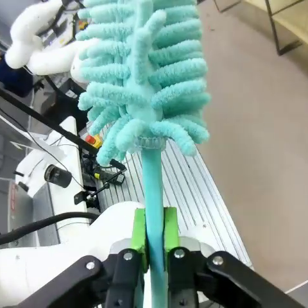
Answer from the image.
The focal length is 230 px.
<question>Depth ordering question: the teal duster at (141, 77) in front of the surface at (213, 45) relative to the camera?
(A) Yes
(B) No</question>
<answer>(A) Yes</answer>
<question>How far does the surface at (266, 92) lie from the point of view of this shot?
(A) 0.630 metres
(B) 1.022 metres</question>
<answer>(A) 0.630 metres</answer>
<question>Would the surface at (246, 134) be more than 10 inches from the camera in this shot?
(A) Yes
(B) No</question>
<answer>(A) Yes</answer>
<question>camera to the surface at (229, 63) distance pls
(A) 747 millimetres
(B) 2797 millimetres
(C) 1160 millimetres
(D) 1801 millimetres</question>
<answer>(A) 747 millimetres</answer>
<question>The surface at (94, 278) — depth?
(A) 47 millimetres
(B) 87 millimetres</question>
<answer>(B) 87 millimetres</answer>
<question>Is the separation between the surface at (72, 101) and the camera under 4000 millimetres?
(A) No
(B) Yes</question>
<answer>(B) Yes</answer>
